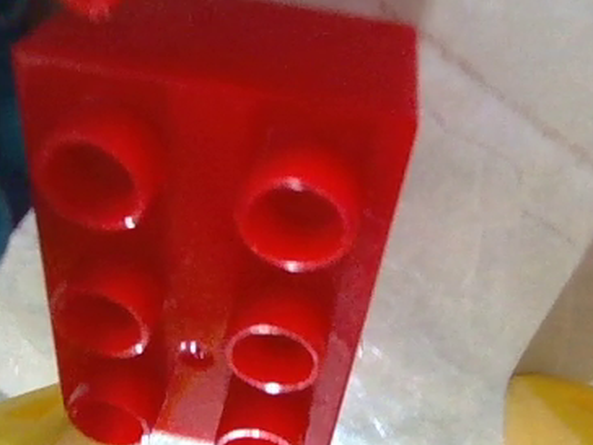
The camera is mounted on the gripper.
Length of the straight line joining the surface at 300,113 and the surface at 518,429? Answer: 2.5 in
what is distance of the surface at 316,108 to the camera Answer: 1.9 in
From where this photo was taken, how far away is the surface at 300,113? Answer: 1.9 in
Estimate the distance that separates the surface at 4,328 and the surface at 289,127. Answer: 2.9 in
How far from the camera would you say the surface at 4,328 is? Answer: 4.0 in
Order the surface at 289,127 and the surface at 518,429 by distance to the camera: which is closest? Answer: the surface at 289,127
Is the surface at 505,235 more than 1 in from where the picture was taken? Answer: yes
